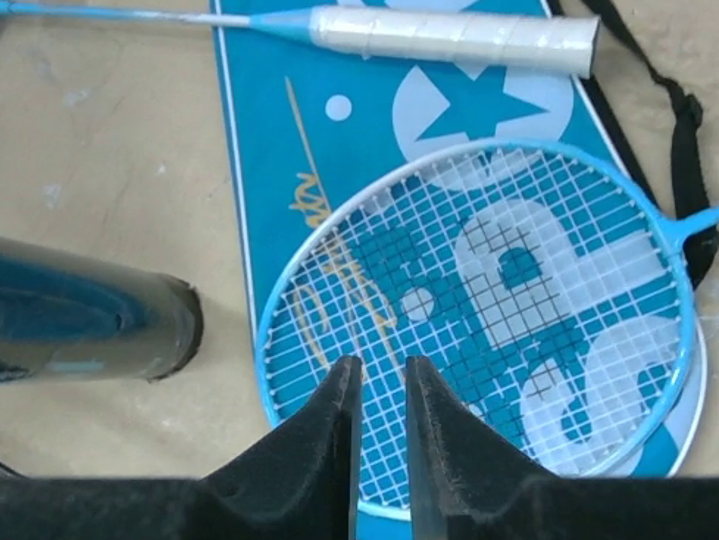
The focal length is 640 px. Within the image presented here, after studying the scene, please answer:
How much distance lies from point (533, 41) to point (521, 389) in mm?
187

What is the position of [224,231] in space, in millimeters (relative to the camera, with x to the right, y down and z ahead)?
(-86, -24, 414)

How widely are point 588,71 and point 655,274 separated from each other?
114mm

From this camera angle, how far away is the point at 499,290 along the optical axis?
35.1 centimetres

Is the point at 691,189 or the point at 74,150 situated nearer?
the point at 691,189

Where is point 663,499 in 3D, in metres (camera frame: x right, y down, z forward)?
(0.016, 0.012, 0.032)

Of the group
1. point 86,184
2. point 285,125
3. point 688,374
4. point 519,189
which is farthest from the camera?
point 86,184

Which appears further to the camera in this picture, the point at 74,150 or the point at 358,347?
the point at 74,150

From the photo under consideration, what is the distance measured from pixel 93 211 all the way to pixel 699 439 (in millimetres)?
399

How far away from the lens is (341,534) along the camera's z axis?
0.094m

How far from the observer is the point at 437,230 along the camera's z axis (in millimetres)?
364

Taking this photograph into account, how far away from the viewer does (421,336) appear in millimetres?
359

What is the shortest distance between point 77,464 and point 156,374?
95mm

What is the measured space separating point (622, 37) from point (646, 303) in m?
0.154

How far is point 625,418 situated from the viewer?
32.4 centimetres

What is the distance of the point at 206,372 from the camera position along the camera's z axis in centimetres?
40.5

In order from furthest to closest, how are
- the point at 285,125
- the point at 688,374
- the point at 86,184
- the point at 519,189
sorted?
the point at 86,184
the point at 285,125
the point at 519,189
the point at 688,374

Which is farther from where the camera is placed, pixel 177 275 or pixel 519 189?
pixel 177 275

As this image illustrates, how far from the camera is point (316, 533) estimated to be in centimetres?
6.6

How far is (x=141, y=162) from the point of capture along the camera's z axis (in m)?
0.434

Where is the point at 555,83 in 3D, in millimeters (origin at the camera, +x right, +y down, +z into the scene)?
(110, -104, 358)

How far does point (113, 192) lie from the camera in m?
0.437
